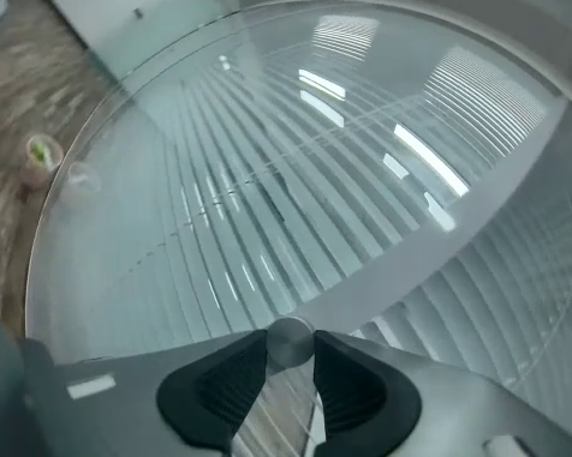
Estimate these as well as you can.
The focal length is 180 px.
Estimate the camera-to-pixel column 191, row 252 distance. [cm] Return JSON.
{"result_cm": 18.7}
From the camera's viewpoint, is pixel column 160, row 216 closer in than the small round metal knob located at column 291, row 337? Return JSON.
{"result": false}
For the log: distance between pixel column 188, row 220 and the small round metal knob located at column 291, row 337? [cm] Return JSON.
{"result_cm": 18.2}
